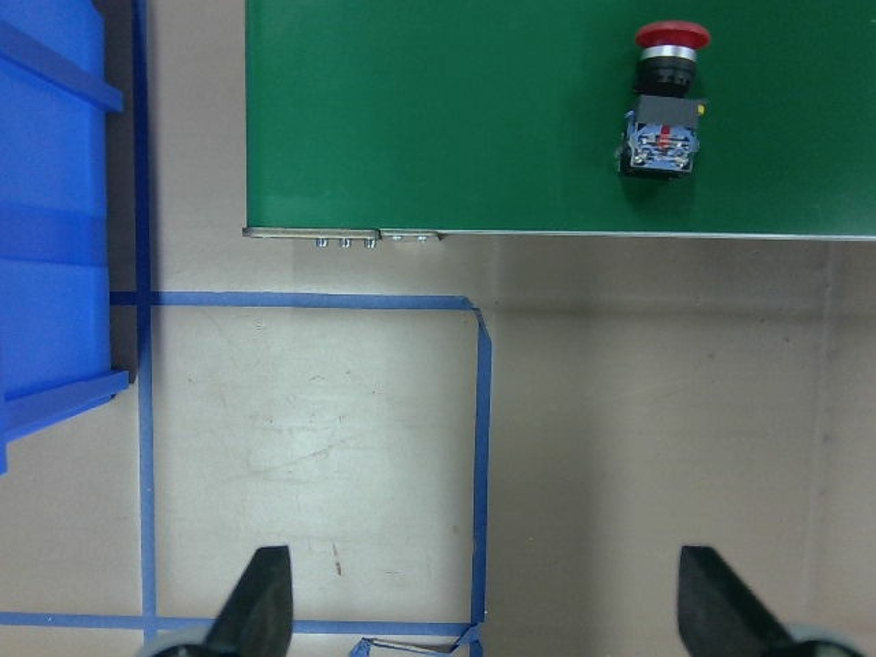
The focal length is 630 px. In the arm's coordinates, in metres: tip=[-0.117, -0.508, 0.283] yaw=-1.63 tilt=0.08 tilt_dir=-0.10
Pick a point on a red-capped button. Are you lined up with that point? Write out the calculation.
Red-capped button: at (664, 33)
Going straight down, the gripper lands at: (461, 398)
Error right in the image: about 0.112 m
Error up in the image: about 0.210 m
Image right, in the arm's axes = (cos(yaw), sin(yaw)) = (cos(-1.63), sin(-1.63)) = (-0.059, -0.998)
Image up, in the arm's axes = (-sin(yaw), cos(yaw)) = (0.998, -0.059)
Move = error right * image right + error up * image up = 0.112 * (-0.059, -0.998) + 0.210 * (0.998, -0.059) = (0.203, -0.124) m
New position = tip + move = (-0.117, -0.508) + (0.203, -0.124) = (0.086, -0.632) m
Length of the move = sqrt(0.203^2 + (-0.124)^2) = 0.238 m
Lined up (within 0.02 m)? 0.238 >= 0.02, so no
